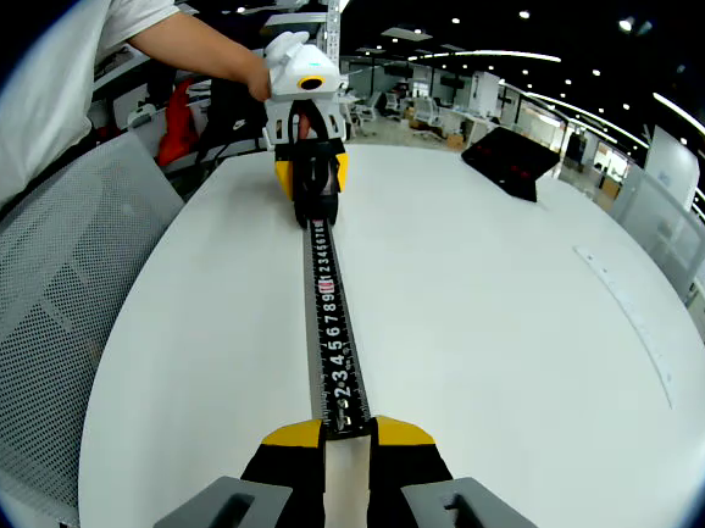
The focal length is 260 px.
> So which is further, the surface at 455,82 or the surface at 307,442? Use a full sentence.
Of the surface at 455,82 and the surface at 307,442, the more remote from the camera is the surface at 455,82.
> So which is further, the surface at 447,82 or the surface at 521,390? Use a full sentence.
Of the surface at 447,82 and the surface at 521,390, the more remote from the camera is the surface at 447,82.
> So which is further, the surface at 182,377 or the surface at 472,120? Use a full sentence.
Of the surface at 182,377 and the surface at 472,120, the more remote from the camera is the surface at 472,120.
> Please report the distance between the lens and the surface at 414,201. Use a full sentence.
From the lens, the surface at 414,201 is about 33.5 cm away.
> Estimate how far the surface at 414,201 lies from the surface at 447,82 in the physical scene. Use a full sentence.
From the surface at 447,82 to the surface at 414,201 it is 603.4 cm.
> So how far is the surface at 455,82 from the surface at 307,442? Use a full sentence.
The real-world distance between the surface at 455,82 and the surface at 307,442 is approximately 638.3 cm.
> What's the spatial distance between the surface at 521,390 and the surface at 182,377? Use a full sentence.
The surface at 521,390 and the surface at 182,377 are 23.1 cm apart.
